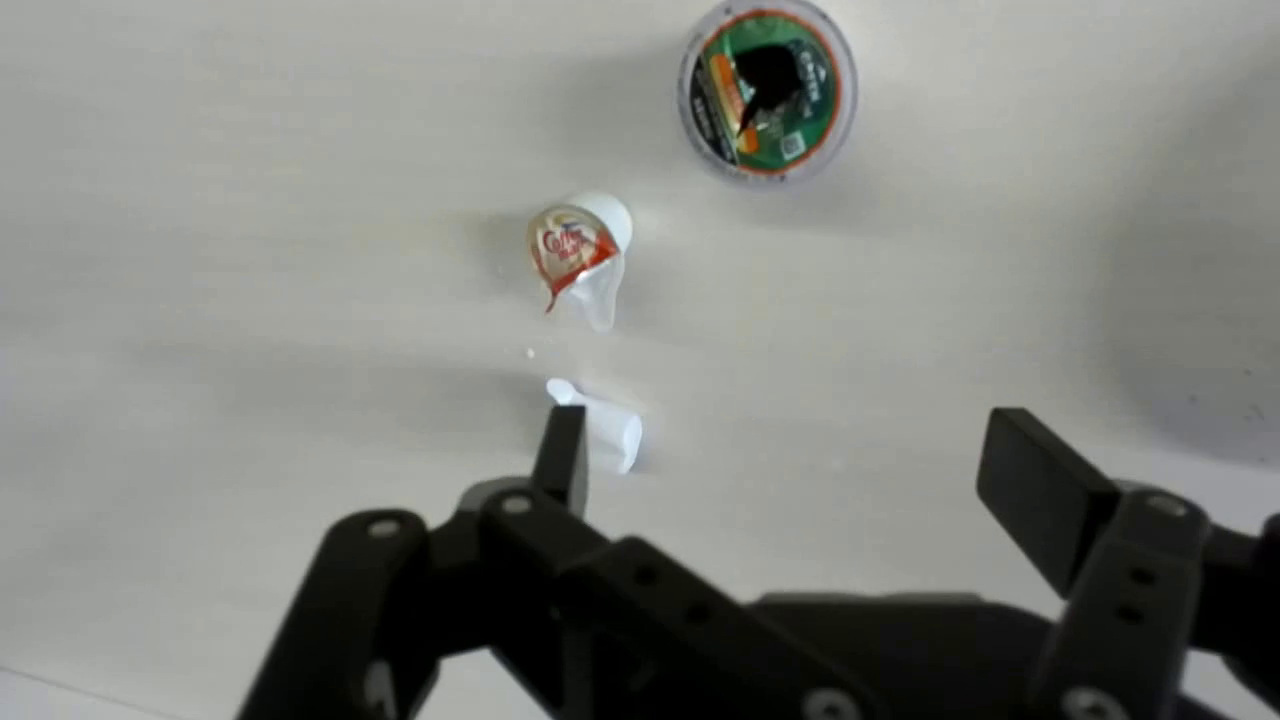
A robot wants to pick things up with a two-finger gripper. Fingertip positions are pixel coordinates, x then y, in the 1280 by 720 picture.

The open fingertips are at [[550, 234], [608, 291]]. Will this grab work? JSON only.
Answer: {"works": false, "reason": "too_narrow"}

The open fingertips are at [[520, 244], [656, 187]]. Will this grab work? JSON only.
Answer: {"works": true}

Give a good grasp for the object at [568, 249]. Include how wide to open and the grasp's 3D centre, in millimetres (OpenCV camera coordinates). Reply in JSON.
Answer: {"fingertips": [[532, 281], [676, 204]], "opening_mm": 67, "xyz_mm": [-17, -44, 271]}

